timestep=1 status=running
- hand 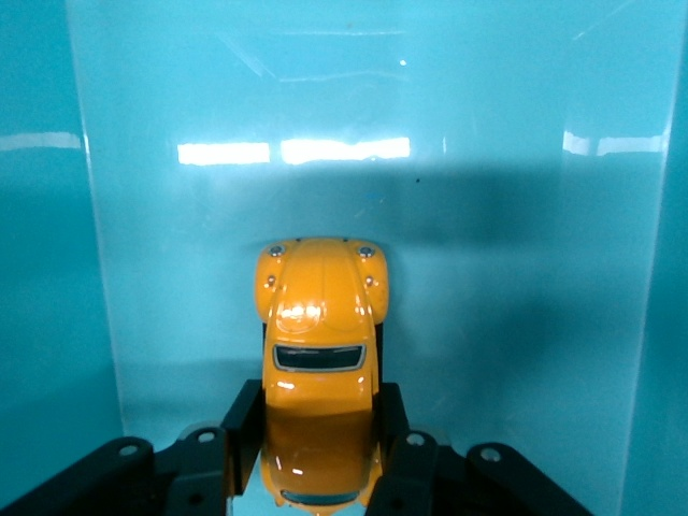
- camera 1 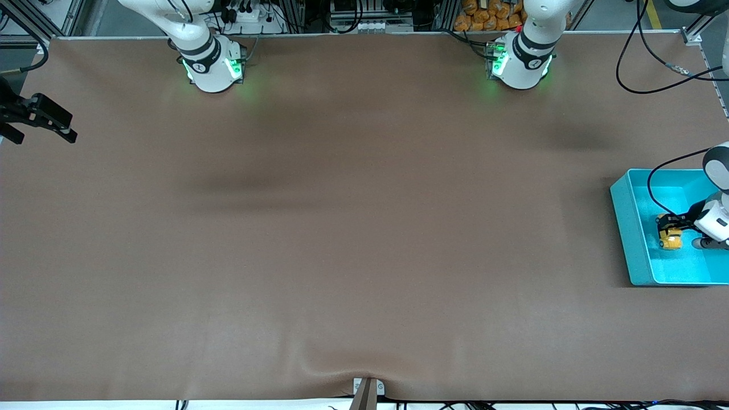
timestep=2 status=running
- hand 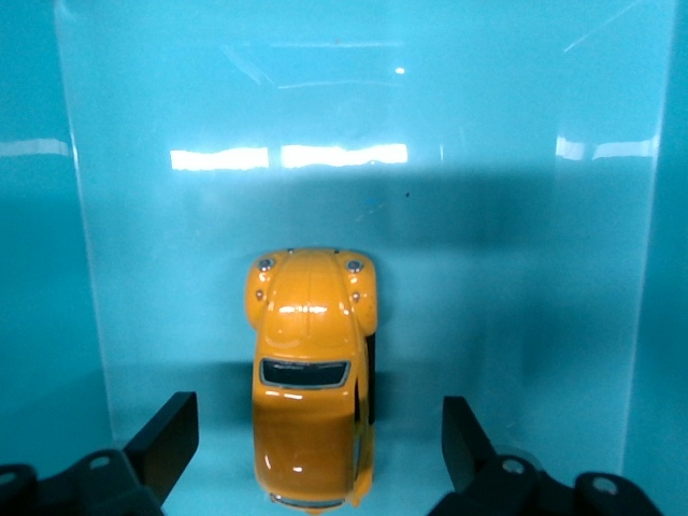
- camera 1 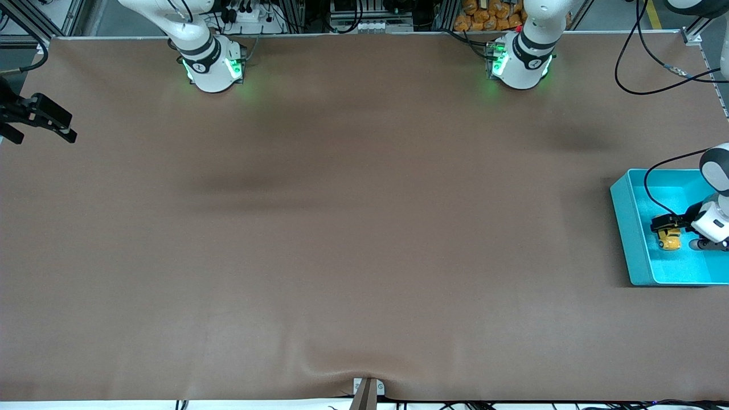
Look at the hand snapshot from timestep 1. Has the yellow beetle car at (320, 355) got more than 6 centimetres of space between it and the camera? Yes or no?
yes
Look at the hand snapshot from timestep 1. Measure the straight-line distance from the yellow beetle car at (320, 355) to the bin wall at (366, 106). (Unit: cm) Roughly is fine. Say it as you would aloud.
nine centimetres
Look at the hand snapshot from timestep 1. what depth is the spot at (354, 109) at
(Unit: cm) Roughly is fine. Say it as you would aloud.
sixteen centimetres
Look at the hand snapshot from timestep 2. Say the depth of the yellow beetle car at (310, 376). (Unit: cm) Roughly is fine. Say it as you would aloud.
fourteen centimetres
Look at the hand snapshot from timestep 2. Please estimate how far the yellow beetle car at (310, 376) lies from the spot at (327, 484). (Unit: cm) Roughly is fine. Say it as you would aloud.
four centimetres
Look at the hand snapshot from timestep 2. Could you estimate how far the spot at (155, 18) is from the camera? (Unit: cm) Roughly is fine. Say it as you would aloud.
fifteen centimetres
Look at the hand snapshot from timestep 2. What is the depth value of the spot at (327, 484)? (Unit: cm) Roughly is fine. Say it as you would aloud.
fourteen centimetres
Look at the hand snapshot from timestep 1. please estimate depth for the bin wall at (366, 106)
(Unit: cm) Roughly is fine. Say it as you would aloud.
sixteen centimetres
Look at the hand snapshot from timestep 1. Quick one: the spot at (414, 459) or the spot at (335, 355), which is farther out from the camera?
the spot at (335, 355)
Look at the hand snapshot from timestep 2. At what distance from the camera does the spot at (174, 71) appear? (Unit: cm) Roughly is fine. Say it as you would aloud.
sixteen centimetres
